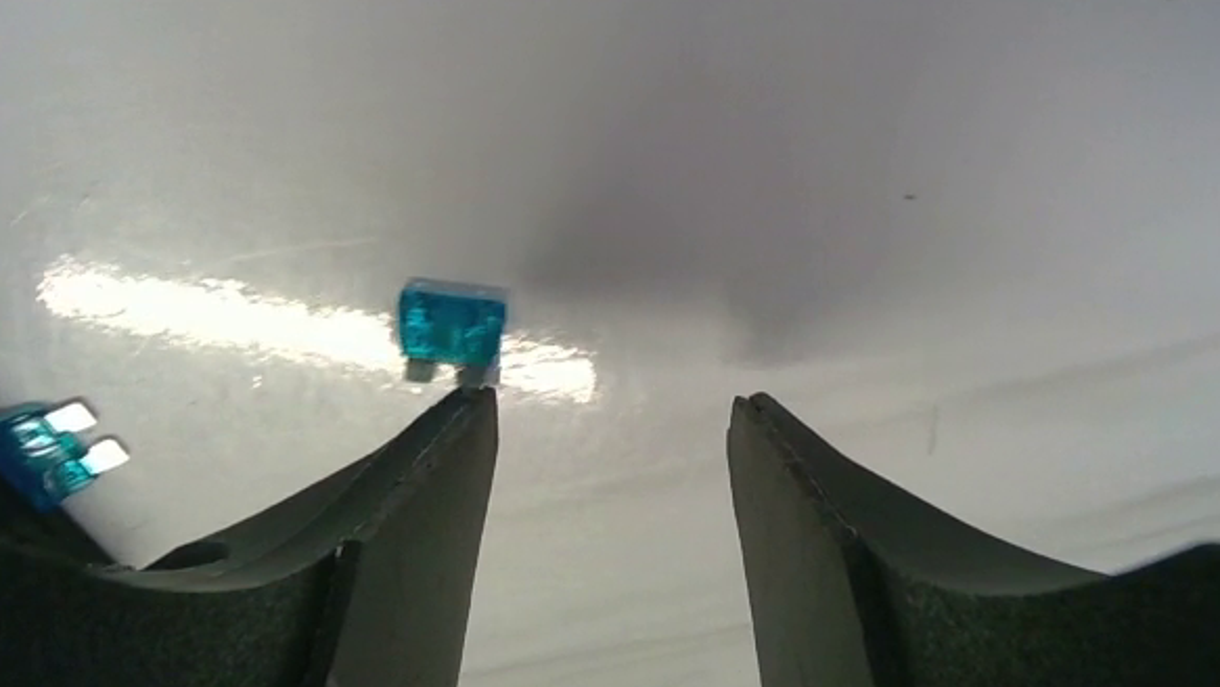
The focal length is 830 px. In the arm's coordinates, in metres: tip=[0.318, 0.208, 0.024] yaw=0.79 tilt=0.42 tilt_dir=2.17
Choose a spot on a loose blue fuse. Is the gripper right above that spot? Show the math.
Loose blue fuse: at (455, 325)
Where the gripper would land: (594, 382)
Error right in the picture ~ -0.025 m
Error up in the picture ~ 0.015 m
Picture right, in the arm's axes = (cos(yaw), sin(yaw)) = (cos(0.79), sin(0.79)) = (0.704, 0.710)
Picture up, in the arm's axes = (-sin(yaw), cos(yaw)) = (-0.710, 0.704)
Move = error right * picture right + error up * picture up = -0.025 * (0.704, 0.710) + 0.015 * (-0.710, 0.704) = (-0.028, -0.007) m
Target = tip + move = (0.318, 0.208) + (-0.028, -0.007) = (0.290, 0.201) m
Distance to move = sqrt((-0.028)**2 + (-0.007)**2) = 0.029 m
Lined up (within 0.02 m)? 0.029 >= 0.02, so no
